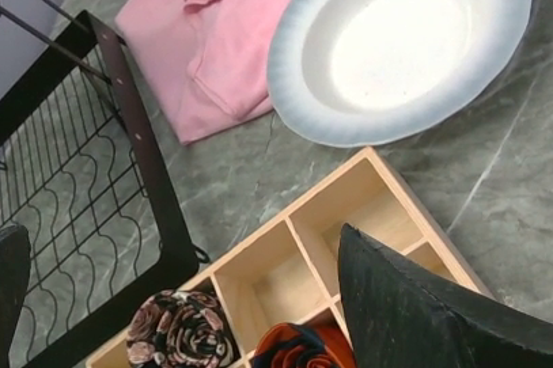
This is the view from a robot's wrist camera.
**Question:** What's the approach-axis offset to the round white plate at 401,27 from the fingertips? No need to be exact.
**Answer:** 29 cm

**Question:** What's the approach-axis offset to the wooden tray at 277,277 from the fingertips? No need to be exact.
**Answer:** 13 cm

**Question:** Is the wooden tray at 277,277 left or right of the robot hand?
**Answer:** right

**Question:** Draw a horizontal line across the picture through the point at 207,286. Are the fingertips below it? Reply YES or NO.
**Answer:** NO

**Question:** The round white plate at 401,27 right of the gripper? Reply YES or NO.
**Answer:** YES

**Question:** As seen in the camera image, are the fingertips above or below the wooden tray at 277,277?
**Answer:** above

